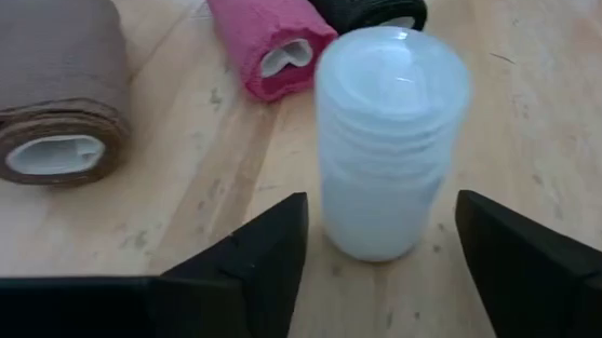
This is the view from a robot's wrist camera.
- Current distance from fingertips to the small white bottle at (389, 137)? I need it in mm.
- 47 millimetres
